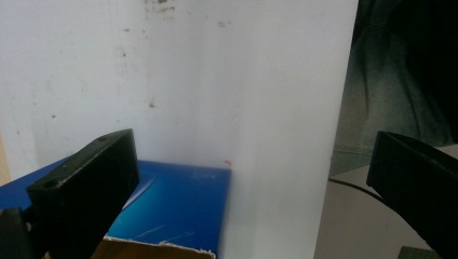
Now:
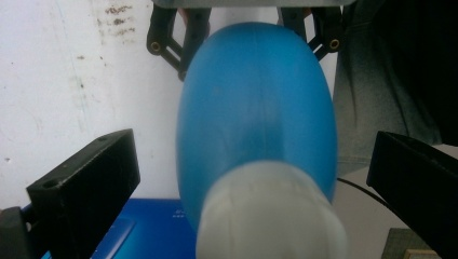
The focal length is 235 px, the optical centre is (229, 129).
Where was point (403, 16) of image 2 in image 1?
[417, 14]
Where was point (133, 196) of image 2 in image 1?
[156, 160]
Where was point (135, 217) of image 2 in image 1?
[157, 175]
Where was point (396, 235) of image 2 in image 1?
[409, 255]
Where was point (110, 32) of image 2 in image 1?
[154, 10]
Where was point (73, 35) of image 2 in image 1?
[123, 10]
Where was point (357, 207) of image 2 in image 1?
[367, 220]
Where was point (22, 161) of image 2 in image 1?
[65, 119]
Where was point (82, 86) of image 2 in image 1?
[124, 55]
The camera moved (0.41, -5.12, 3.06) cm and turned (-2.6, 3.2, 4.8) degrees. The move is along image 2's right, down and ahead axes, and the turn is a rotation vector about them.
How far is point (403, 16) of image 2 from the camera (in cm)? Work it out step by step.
Match in image 1: (417, 14)
Lens distortion: small
Corrected for the turn = (417, 14) rotated by (2.6, -3.2, -4.8) degrees = (390, -9)
Shift in y = -9 - 16 = -25 px
Pixels from centre = -9 - 129 = -138 px
Depth = (focal length · move down - pixels from centre · move ahead) / shift = (235 · (-5.12) - (-138) · 3.06) / (-25) = (-1203.2 - (-422.28)) / (-25) = -780.92 / (-25) = 31.2 cm
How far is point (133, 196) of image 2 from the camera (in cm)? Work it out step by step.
Match in image 1: (156, 160)
Lens distortion: small
Corrected for the turn = (156, 160) rotated by (2.6, -3.2, -4.8) degrees = (144, 156)
Shift in y = 156 - 196 = -40 px
Pixels from centre = 156 - 129 = 27 px
Depth = (focal length · move down - pixels from centre · move ahead) / shift = (235 · (-5.12) - 27 · 3.06) / (-40) = (-1203.2 - 82.62) / (-40) = -1285.82 / (-40) = 32.1 cm
